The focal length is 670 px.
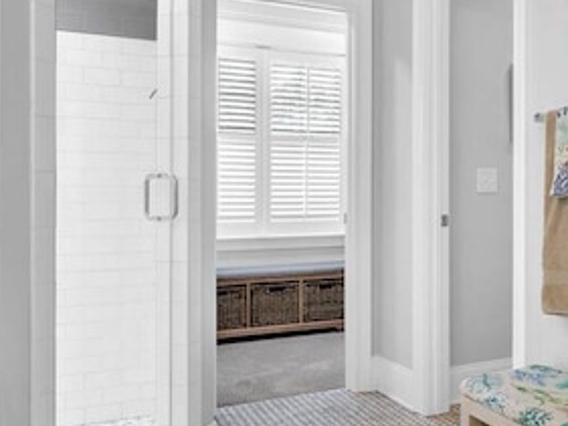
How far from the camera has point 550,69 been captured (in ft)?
7.57

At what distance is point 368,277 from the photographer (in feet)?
12.4

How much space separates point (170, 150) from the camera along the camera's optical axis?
276 centimetres

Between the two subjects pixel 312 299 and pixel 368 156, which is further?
pixel 312 299

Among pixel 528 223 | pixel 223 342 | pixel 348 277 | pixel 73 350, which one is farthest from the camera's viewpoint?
pixel 223 342

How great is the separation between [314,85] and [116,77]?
2.96 metres

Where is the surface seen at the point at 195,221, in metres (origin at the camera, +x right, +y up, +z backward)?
(-0.32, -0.03, -2.71)

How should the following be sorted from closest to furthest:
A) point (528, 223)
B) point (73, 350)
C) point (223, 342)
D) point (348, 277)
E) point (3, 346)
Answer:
point (3, 346), point (528, 223), point (73, 350), point (348, 277), point (223, 342)

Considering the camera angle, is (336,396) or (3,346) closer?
(3,346)

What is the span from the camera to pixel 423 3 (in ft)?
10.7

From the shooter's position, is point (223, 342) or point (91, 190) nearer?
point (91, 190)

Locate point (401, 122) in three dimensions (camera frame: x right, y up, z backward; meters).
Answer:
(0.62, 0.48, -3.51)

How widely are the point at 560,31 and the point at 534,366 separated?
4.00 ft

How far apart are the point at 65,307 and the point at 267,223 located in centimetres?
280

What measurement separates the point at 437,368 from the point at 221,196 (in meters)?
2.89

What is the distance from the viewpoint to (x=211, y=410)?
2.90 metres

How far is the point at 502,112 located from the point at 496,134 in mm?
128

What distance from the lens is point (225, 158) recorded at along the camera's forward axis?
5.75 meters

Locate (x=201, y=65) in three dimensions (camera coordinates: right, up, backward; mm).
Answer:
(-307, 581, -2779)

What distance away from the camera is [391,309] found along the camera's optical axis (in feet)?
12.0

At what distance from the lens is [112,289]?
10.7ft

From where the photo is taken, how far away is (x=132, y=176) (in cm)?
320

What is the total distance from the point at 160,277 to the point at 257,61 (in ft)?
11.1
